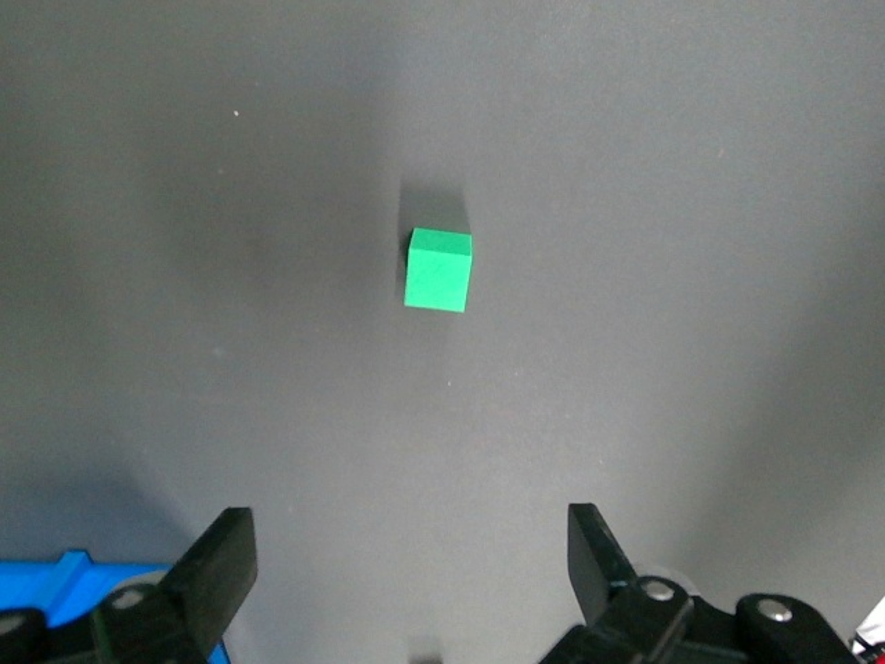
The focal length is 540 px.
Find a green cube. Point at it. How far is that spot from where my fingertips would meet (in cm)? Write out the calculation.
Where the fingertips would meet: at (413, 540), depth: about 16.4 cm
Green cube: at (440, 255), depth: about 29.1 cm
Ahead = object depth - fingertip depth = 29.1 - 16.4 = 12.7 cm
Right of the fingertips: about 0.7 cm
Down from the fingertips: about -10.7 cm
Straight-line distance = sqrt(ahead^2 + right^2 + down^2) = sqrt(12.7^2 + 0.7^2 + (-10.7)^2) = 16.6 cm
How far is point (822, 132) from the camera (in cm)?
28.1
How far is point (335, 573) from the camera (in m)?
0.489
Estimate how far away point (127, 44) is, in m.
0.271
